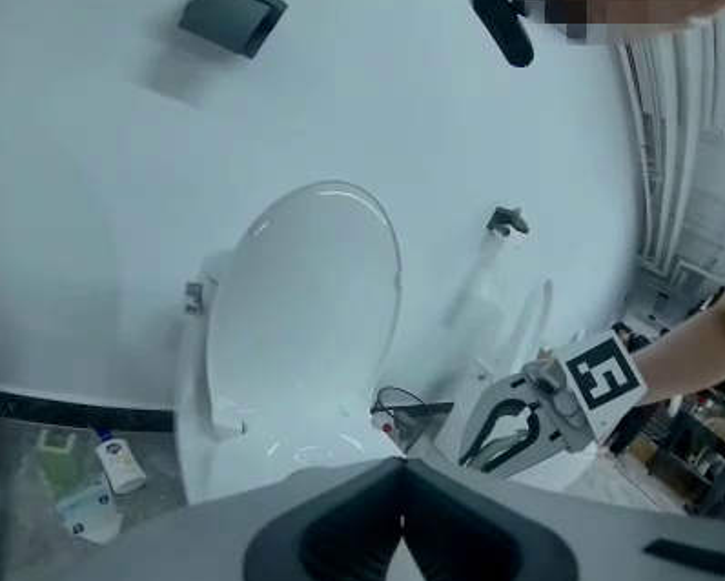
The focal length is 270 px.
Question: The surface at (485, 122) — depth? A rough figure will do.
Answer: The z-distance from the camera to the surface at (485, 122) is 84 centimeters.

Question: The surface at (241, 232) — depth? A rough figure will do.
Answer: The z-distance from the camera to the surface at (241, 232) is 63 centimeters.

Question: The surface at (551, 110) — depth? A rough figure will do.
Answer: The z-distance from the camera to the surface at (551, 110) is 96 centimeters.

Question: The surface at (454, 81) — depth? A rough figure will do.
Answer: The z-distance from the camera to the surface at (454, 81) is 72 centimeters.

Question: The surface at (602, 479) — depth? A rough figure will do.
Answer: The z-distance from the camera to the surface at (602, 479) is 131 centimeters.

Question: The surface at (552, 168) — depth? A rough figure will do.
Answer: The z-distance from the camera to the surface at (552, 168) is 112 centimeters.

